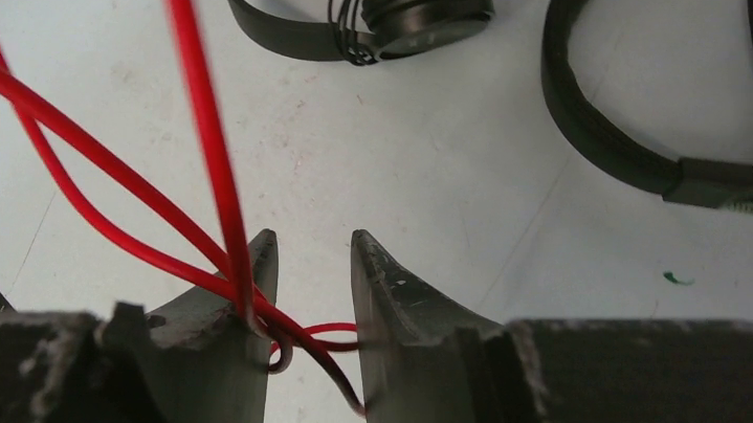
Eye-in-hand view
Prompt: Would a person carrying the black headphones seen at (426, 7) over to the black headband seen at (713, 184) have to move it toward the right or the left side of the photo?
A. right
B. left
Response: A

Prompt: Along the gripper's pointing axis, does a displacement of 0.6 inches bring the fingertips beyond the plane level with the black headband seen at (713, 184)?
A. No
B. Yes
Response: A

